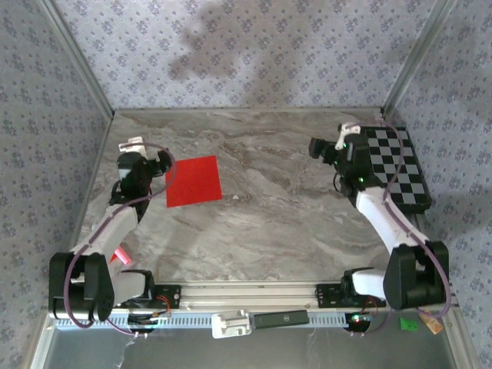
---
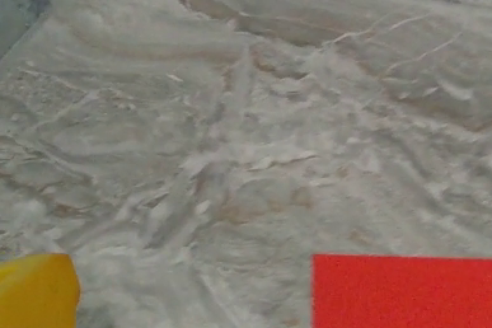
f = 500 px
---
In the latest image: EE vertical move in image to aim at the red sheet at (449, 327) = down
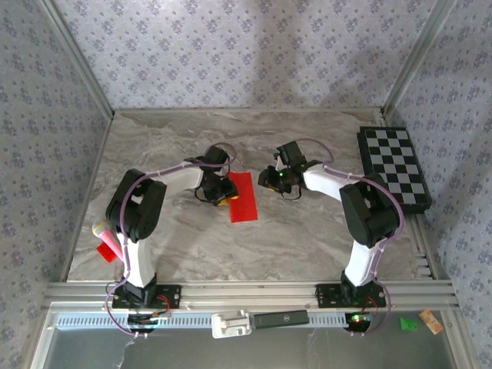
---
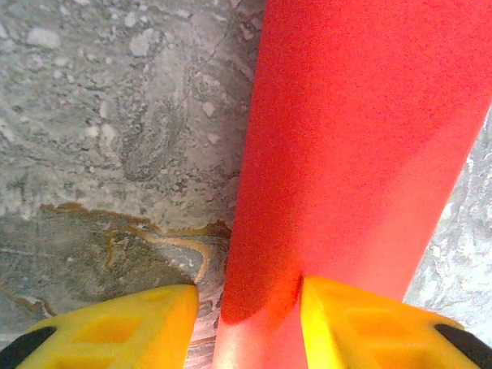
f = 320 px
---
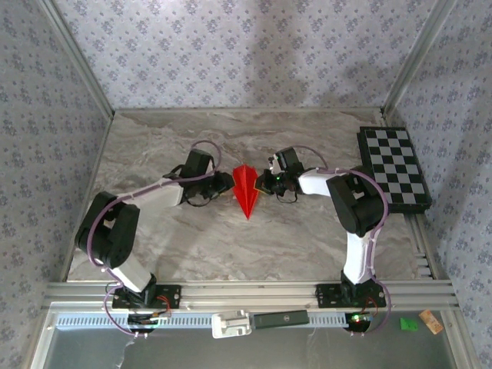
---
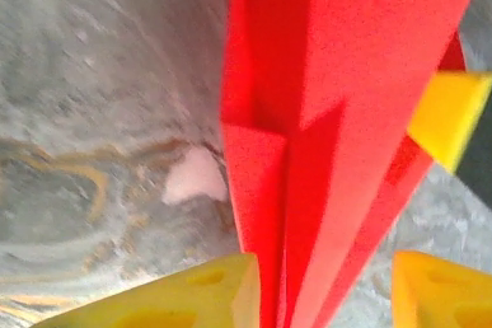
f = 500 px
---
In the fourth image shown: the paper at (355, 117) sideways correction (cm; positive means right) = +3
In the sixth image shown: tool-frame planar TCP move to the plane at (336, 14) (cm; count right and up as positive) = [+0, +3]
